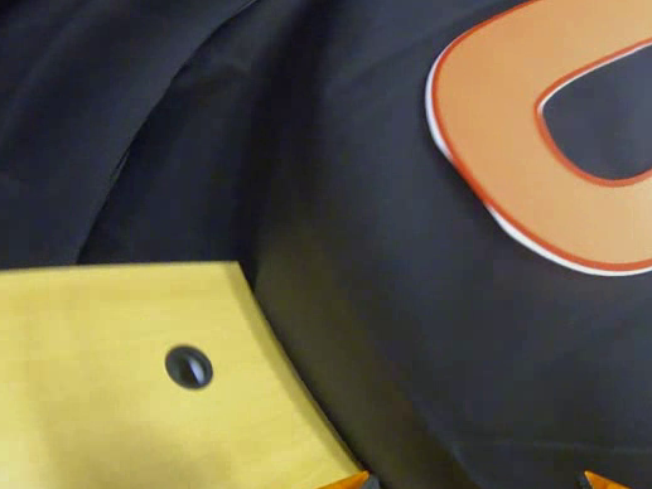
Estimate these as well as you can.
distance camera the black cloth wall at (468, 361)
27.7 centimetres
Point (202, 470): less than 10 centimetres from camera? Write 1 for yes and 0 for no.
0
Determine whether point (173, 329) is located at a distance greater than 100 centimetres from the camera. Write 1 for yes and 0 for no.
0
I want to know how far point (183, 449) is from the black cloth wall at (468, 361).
30.3 centimetres
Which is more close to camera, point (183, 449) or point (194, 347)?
point (183, 449)
